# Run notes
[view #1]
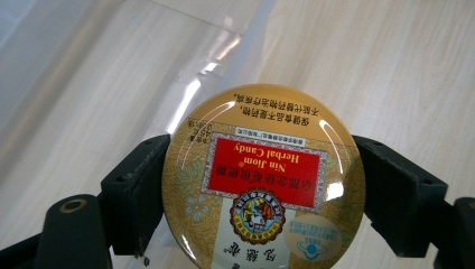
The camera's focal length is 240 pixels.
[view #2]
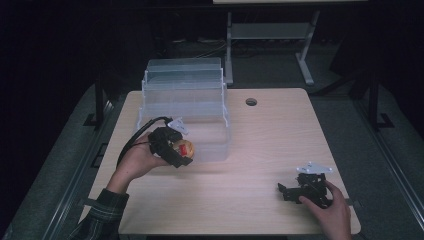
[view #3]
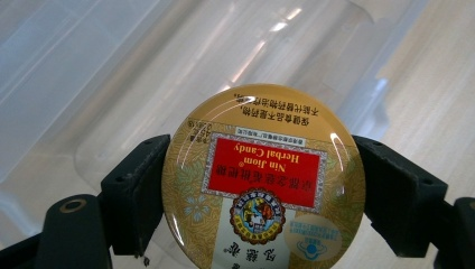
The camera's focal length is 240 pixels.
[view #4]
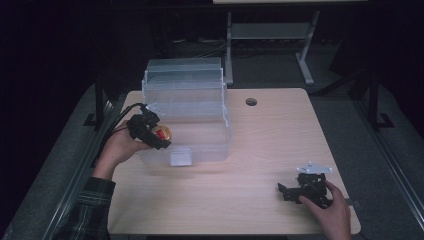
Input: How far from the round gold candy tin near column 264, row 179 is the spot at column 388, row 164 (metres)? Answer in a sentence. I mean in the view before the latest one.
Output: I get 0.040 m.
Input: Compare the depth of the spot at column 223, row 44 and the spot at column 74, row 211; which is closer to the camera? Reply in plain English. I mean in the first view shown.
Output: The spot at column 74, row 211, by the look of it.
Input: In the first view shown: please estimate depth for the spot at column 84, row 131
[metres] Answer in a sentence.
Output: I'd say 0.237 m.
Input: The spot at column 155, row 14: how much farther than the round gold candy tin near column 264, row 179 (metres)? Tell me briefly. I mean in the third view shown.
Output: By about 0.185 m.
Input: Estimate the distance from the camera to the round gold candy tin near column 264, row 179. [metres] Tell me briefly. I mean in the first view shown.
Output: 0.079 m.
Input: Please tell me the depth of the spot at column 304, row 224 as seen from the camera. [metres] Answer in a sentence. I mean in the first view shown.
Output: I'd say 0.078 m.
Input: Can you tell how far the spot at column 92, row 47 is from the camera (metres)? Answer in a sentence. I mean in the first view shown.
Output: That's 0.256 m.
